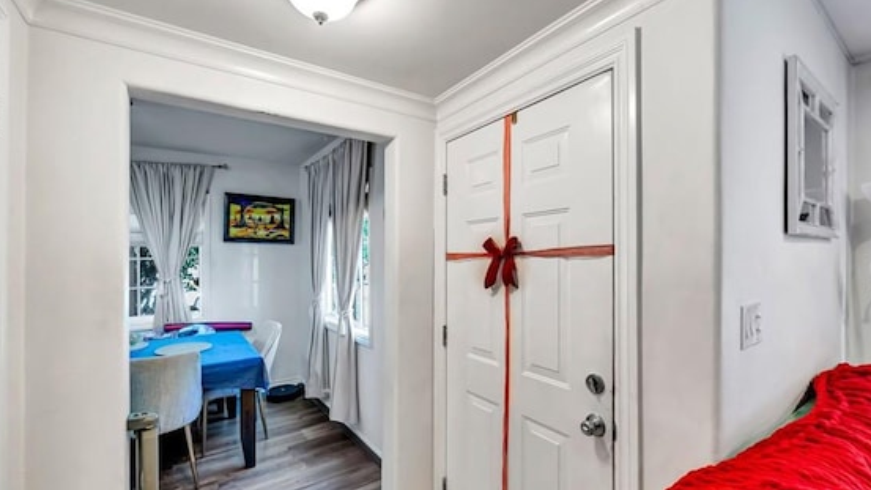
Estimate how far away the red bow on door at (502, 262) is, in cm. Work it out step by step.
Opposite edges: (513, 236), (513, 289)
True span ≈ 22.3 cm
Span in pixels = 289 − 236 = 53 px
Focal length ≈ 390 px
Distance from the camera = focal length × true span ÷ span in pixels = 390 × 22.3 ÷ 53 = 164.1 cm
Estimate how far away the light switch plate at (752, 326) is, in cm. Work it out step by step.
Opposite edges: (751, 303), (751, 347)
True span ≈ 12.5 cm
Span in pixels = 347 − 303 = 44 px
Distance from the camera = focal length × true span ÷ span in pixels = 390 × 12.5 ÷ 44 = 110.8 cm
